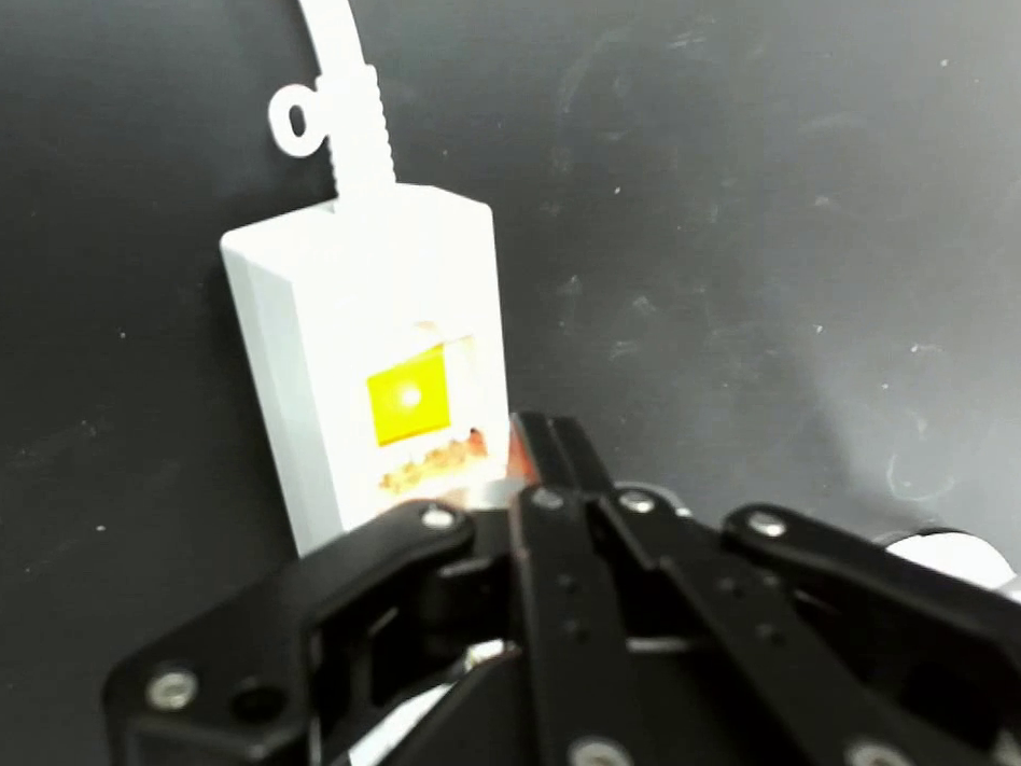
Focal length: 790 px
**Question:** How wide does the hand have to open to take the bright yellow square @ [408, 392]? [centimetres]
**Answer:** 1.7 cm.

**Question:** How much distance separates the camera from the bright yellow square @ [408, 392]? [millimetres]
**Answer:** 172 mm.

